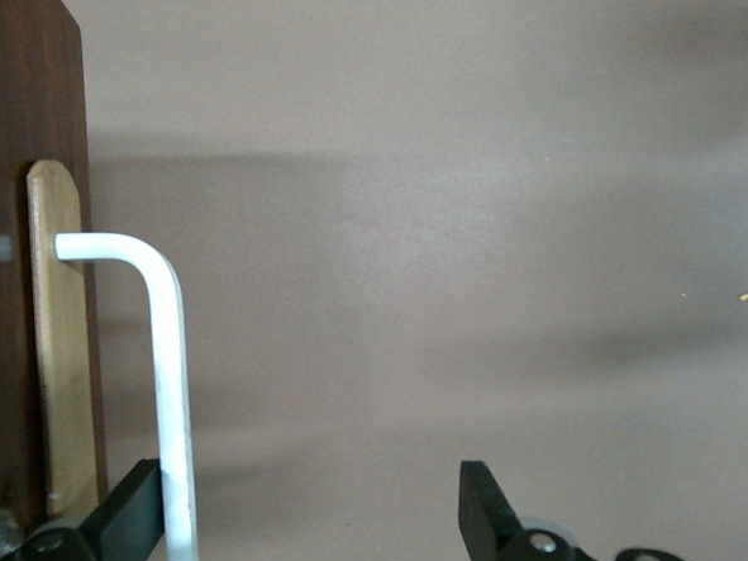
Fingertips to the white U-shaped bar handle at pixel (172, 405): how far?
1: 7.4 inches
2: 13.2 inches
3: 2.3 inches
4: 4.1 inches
3
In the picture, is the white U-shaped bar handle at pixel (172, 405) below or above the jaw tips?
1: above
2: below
1
